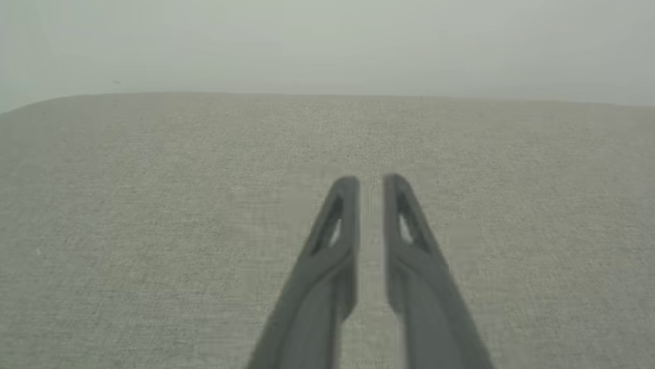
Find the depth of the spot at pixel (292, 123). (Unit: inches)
16.6 inches.
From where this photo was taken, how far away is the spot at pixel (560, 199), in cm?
29.7 centimeters.
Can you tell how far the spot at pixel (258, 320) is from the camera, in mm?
238 millimeters.
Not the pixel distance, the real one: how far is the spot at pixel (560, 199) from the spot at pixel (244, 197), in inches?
9.1 inches.
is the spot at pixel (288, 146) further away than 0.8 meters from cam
No.
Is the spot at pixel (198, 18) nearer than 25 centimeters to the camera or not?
No.
